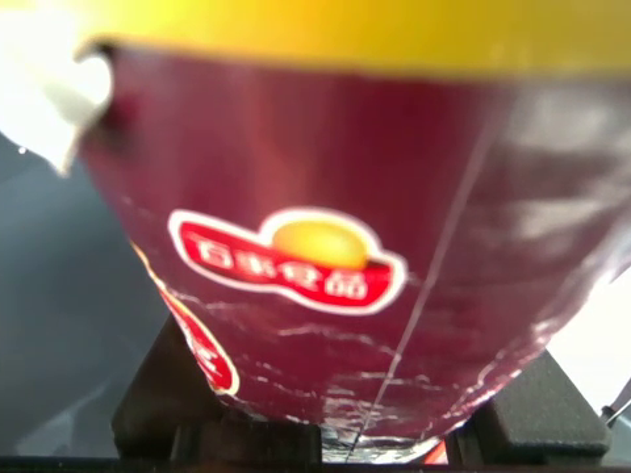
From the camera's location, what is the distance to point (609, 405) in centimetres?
39.2

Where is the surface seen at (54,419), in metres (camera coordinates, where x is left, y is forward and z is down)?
(0.132, 0.209, 0.093)

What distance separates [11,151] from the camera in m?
0.262

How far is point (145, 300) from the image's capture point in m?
0.247

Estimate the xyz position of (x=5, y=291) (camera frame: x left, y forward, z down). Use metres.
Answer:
(0.176, 0.235, 0.031)

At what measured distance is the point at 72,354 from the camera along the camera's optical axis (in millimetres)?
226

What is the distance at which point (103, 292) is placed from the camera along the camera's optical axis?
0.245m

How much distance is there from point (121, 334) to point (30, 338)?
4.8 centimetres

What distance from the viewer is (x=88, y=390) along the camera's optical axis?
218mm

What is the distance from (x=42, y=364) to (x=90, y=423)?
42 millimetres

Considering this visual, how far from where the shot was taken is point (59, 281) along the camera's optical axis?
243 mm

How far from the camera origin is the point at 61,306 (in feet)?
0.776

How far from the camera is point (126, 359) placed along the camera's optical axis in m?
0.229

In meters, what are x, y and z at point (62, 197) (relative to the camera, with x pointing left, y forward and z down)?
(0.163, 0.269, -0.025)
